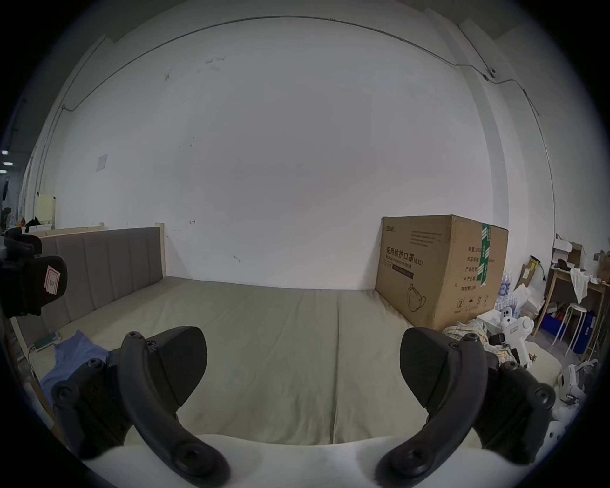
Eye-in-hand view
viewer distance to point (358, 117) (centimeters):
99.6
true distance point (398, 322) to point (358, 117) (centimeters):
125.5
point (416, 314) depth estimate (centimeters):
67.6
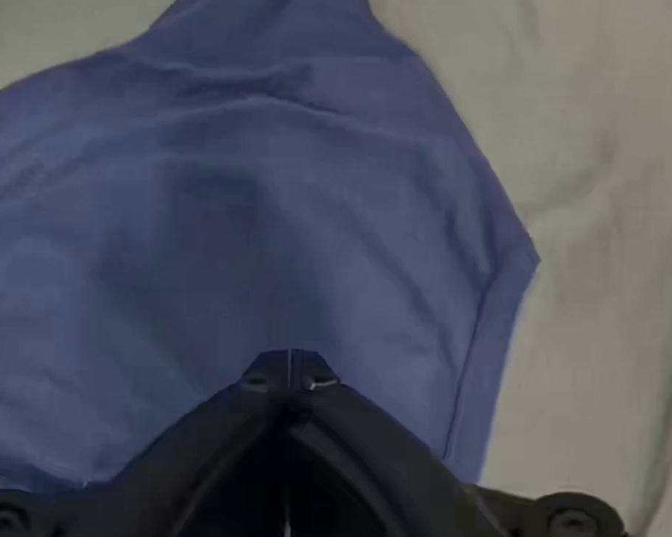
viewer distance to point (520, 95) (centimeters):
23.3
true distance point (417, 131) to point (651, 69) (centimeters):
21.1
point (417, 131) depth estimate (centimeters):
21.6
